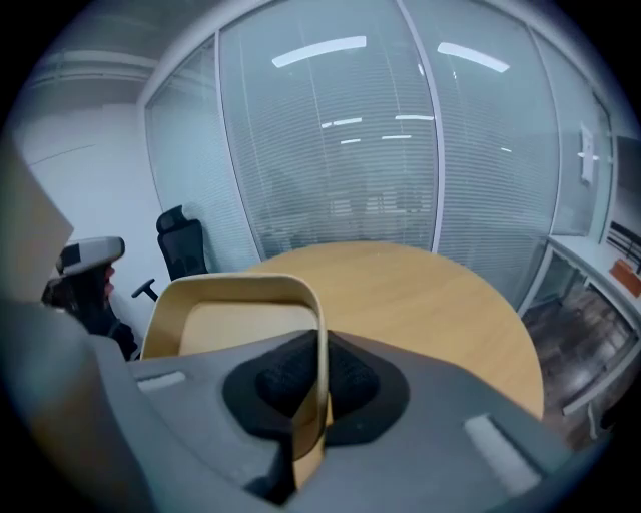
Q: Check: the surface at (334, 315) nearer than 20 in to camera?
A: yes
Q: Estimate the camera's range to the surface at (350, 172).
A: Estimated at 26.5 in.
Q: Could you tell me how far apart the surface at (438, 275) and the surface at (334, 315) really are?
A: Estimated: 14.7 in.
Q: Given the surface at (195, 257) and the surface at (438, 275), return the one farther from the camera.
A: The surface at (195, 257), I'd say.
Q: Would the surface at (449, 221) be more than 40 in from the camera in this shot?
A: no
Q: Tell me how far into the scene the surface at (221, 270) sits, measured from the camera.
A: Close to 48.2 in.
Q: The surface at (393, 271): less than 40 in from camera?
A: yes
